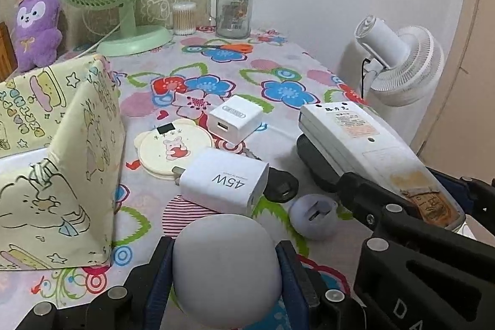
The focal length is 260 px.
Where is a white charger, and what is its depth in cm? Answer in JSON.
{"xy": [224, 182], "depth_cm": 18.7}
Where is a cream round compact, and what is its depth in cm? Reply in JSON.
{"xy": [170, 146], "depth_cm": 24.4}
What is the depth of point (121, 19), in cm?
44.9
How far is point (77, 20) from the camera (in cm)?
49.7
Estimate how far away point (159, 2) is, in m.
0.531
